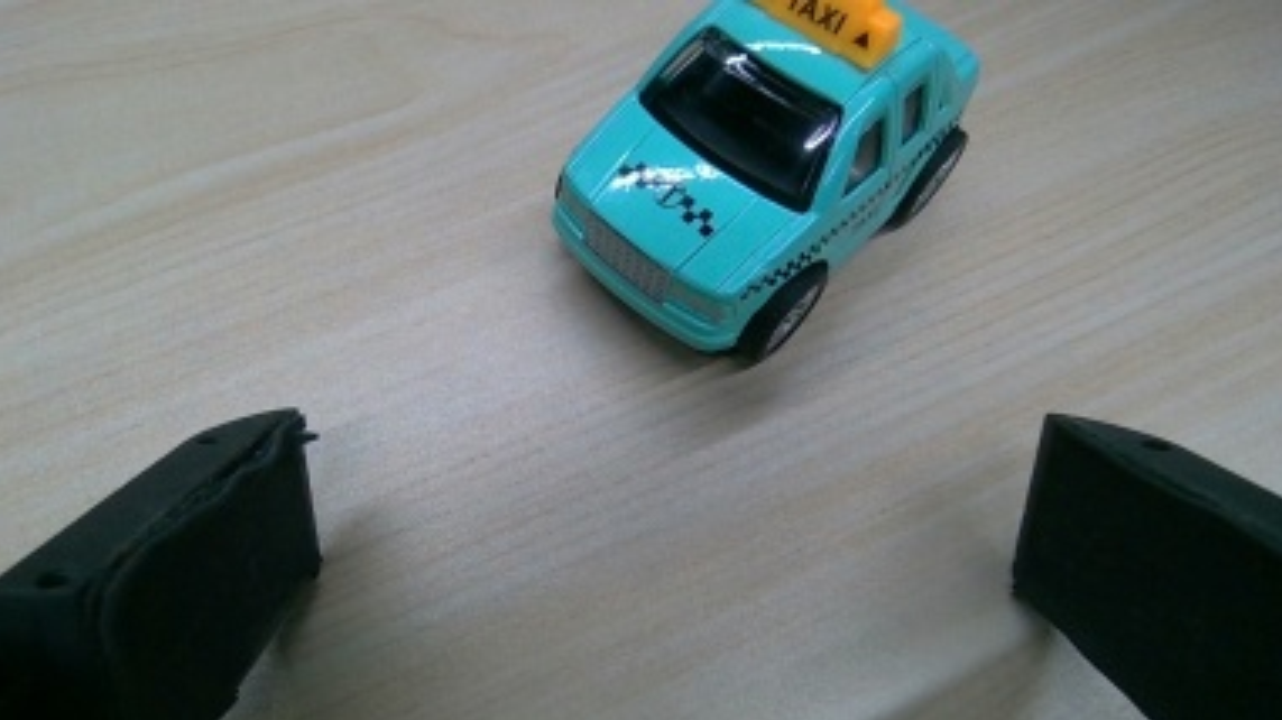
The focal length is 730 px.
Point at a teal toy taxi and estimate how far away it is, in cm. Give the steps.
Position in the image: (768, 159)
Edges: (667, 48), (863, 243)
Apparent size = √((863 - 667)² + (243 - 48)²) = 276 px
True size ≈ 4.3 cm
Depth = focal length × true size / apparent size = 730 × 4.3 / 276 = 11.4 cm
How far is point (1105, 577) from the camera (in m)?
0.074
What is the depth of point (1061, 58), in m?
0.146
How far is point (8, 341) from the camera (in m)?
0.115
